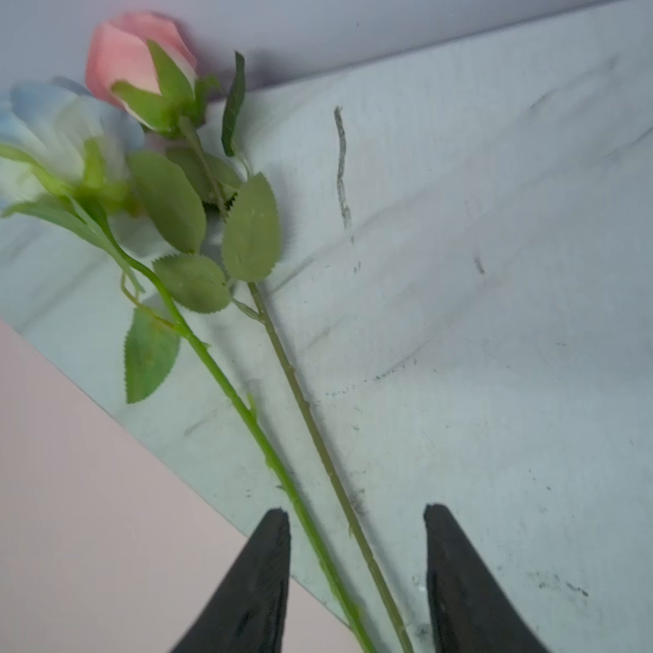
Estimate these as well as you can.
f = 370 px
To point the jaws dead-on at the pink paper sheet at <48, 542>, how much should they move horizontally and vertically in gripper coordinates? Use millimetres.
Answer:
Left by 158 mm, down by 99 mm.
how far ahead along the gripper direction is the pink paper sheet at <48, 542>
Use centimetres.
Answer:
6.2 cm.
